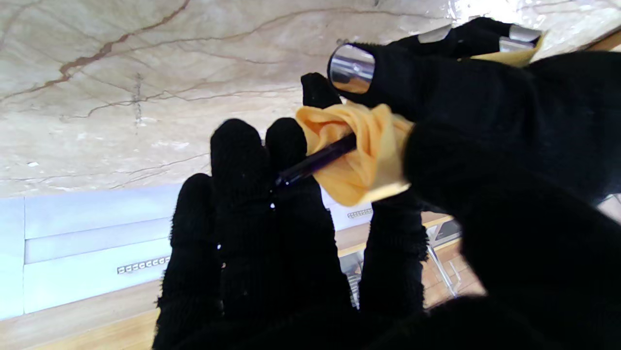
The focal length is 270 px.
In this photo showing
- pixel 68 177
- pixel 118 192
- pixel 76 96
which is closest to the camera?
pixel 76 96

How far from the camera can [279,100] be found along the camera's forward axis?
0.226 metres

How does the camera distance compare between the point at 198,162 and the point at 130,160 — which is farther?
the point at 198,162

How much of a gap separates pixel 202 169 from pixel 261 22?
229 millimetres

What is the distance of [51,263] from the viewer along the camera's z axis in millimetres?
284

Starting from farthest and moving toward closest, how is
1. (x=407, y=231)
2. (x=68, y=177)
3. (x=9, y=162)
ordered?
(x=68, y=177), (x=9, y=162), (x=407, y=231)

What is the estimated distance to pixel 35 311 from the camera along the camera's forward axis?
26.5 centimetres

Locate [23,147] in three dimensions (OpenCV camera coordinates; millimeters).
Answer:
(-220, -21, 199)

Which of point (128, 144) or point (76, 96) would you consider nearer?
point (76, 96)

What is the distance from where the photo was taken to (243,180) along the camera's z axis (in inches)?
3.55

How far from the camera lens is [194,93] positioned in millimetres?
189

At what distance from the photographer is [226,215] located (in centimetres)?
9.0

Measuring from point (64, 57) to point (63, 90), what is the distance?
3.1 centimetres

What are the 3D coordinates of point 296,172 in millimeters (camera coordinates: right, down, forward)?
(-5, -1, 96)

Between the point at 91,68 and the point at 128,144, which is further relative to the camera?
the point at 128,144

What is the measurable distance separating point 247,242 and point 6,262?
34.8 cm

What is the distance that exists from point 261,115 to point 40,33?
5.75 inches

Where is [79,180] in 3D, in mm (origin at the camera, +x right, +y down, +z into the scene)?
(-243, 6, 276)

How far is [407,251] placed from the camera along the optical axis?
4.50 inches

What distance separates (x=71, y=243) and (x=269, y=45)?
0.322 metres

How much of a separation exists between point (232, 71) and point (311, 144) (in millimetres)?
109

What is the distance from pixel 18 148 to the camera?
0.651 feet

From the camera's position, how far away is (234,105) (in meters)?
0.216
